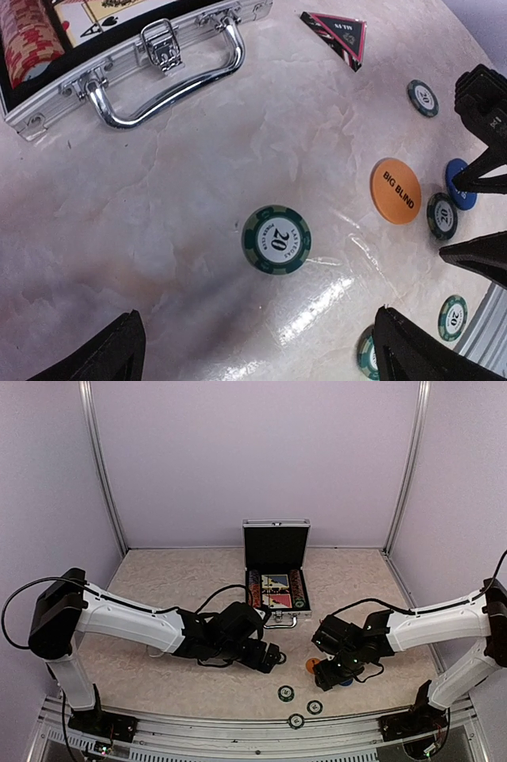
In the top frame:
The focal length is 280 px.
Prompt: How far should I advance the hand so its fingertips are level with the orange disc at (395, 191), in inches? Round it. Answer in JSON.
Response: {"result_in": 4}

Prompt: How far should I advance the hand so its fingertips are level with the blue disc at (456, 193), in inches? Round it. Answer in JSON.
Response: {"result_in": 5}

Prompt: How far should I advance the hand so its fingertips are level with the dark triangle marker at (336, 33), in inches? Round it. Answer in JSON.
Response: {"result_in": 7}

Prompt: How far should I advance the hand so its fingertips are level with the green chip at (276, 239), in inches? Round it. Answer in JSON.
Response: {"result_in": 3}

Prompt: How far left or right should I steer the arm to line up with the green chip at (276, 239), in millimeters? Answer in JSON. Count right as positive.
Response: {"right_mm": 12}

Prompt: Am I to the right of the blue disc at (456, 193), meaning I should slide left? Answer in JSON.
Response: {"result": false}

